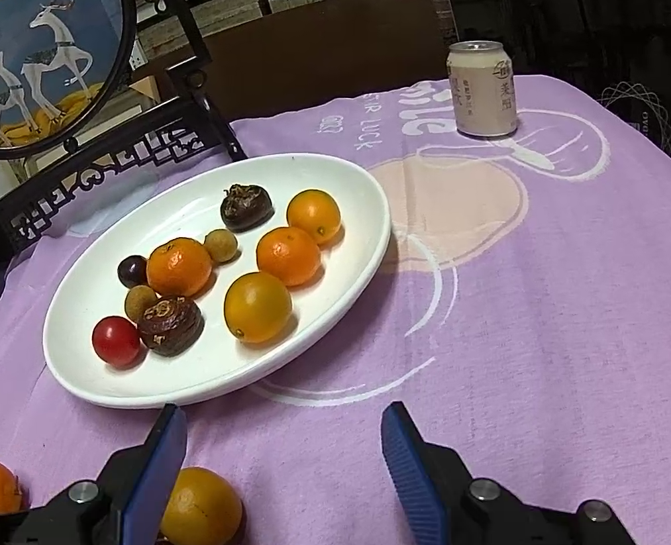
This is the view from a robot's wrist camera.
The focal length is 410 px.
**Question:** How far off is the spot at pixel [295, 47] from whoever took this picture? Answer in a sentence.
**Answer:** Seen from the camera, the spot at pixel [295, 47] lies at a depth of 0.989 metres.

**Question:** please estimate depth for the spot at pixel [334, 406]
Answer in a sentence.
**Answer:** The picture puts the spot at pixel [334, 406] at a depth of 0.186 metres.

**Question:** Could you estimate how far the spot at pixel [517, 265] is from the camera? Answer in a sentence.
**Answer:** From the viewpoint of this photo, the spot at pixel [517, 265] is 0.223 metres away.

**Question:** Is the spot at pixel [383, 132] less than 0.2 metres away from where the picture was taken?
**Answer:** No.

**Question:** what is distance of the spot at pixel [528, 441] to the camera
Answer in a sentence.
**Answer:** In camera coordinates, the spot at pixel [528, 441] has a depth of 0.144 metres.

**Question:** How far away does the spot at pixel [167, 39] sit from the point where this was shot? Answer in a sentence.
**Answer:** The spot at pixel [167, 39] appears at a camera distance of 1.006 metres.

